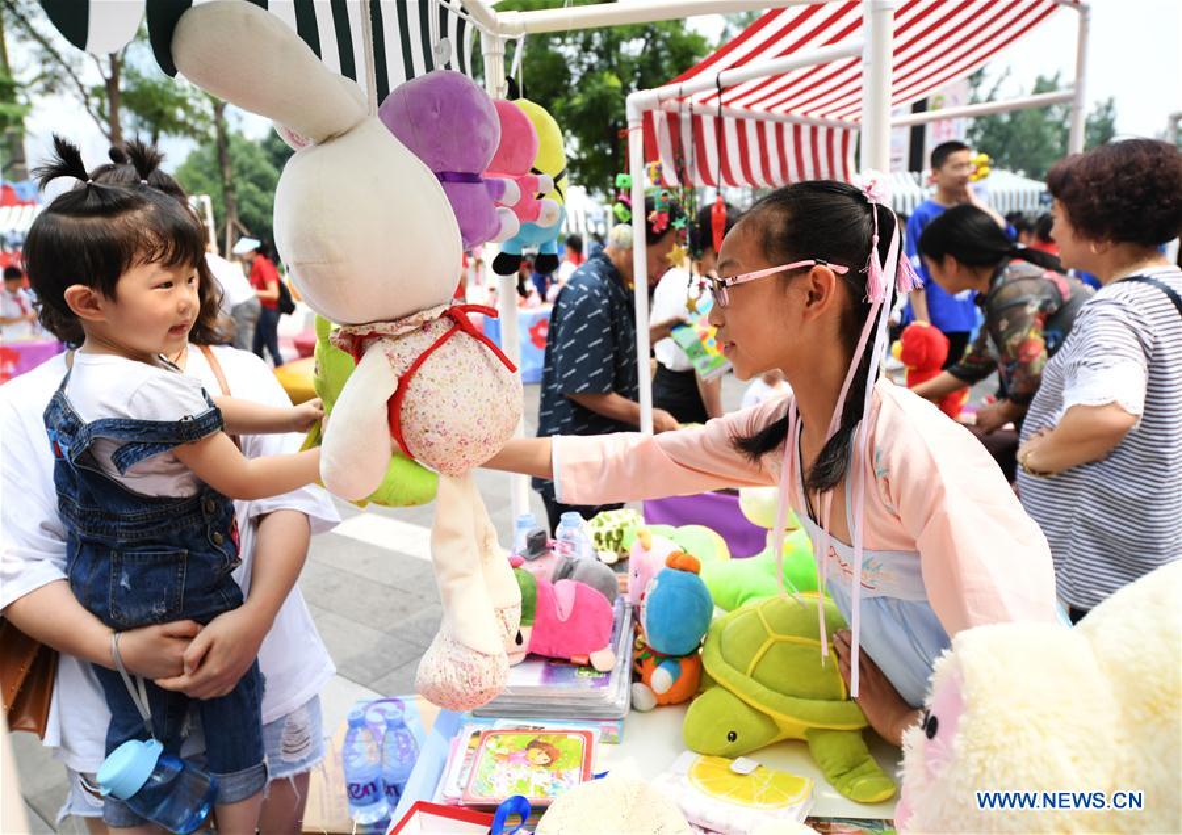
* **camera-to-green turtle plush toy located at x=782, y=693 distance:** 43.1 inches
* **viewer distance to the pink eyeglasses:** 38.6 inches
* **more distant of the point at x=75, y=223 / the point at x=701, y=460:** The point at x=701, y=460
